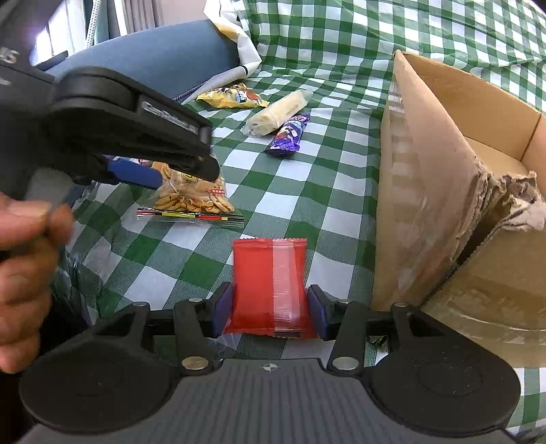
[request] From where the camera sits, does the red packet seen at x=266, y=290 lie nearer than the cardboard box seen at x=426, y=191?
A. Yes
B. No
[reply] B.
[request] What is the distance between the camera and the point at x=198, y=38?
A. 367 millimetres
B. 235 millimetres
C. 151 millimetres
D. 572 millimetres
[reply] A.
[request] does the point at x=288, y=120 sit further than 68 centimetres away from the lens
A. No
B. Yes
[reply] A.
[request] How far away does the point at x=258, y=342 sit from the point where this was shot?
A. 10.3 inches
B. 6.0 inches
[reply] B.
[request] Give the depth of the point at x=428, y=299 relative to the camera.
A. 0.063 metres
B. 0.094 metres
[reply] B.
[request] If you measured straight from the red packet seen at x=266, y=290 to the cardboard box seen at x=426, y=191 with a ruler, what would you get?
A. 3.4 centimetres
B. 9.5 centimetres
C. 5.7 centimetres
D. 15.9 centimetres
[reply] B.
